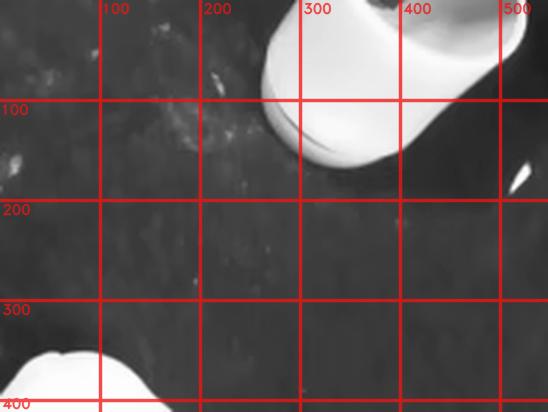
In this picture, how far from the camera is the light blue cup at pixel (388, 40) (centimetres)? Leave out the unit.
32.0

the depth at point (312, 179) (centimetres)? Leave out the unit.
39.2

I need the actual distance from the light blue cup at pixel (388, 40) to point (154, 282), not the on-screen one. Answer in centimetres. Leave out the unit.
12.5

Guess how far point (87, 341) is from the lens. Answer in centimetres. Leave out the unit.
32.4

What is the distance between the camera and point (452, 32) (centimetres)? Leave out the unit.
36.5

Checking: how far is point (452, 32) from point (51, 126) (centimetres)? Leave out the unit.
16.5

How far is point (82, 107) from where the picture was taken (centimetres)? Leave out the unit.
36.6

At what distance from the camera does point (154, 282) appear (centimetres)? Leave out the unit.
34.4

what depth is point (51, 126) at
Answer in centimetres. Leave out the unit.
35.6

